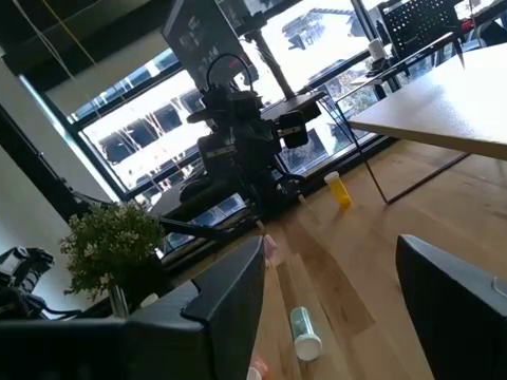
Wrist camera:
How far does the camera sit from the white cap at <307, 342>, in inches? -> The depth is 13 inches.
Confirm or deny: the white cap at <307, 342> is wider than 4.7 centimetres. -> No
